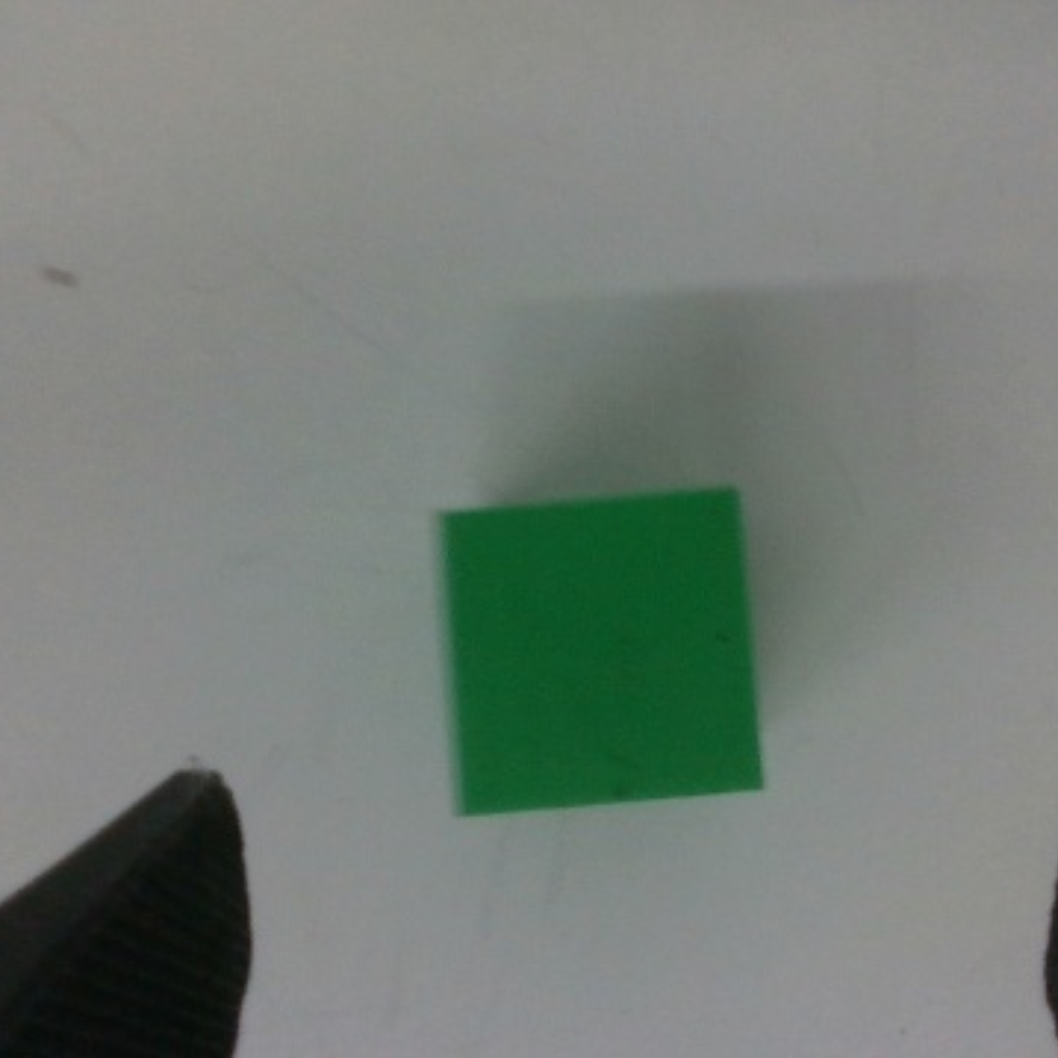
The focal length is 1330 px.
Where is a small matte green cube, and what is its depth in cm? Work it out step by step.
Location: (590, 584)
Endpoints: (451, 664), (751, 638)
Size in the image = sqrt((751 - 451)**2 + (664 - 638)**2) = 301 px
Real size ~ 5.0 cm
Distance = focal length * real size / size in the image = 1330 * 5.0 / 301 = 22.1 cm
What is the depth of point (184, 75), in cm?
26.9
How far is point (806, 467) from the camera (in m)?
0.269
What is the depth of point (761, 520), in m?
0.268
